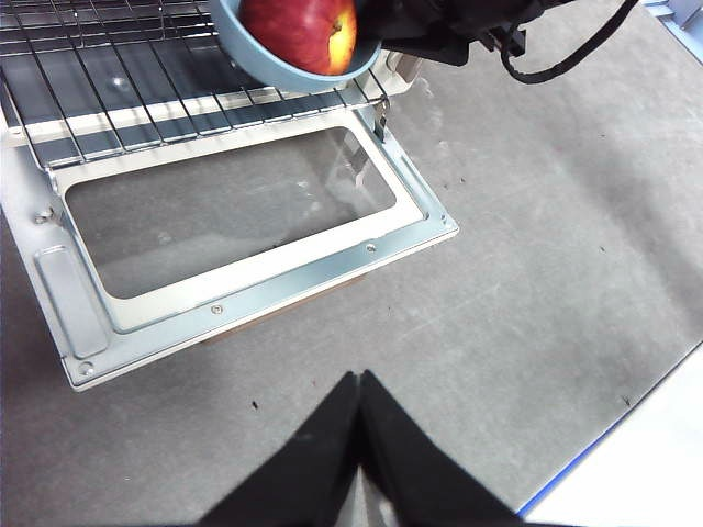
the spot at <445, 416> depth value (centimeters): 37.5
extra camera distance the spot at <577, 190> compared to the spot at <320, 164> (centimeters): 11.4
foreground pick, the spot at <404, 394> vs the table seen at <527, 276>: spot at <404, 394>
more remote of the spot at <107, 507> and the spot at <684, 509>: spot at <684, 509>
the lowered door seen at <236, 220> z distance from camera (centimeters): 39.7
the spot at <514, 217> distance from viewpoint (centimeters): 51.2
